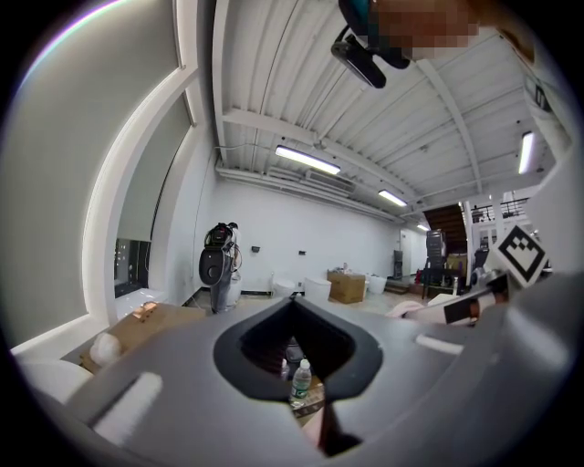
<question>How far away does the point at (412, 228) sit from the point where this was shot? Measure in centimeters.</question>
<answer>475 cm</answer>
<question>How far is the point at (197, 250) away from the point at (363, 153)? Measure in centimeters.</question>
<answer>330 cm</answer>
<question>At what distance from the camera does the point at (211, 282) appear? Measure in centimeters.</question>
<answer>130 cm</answer>
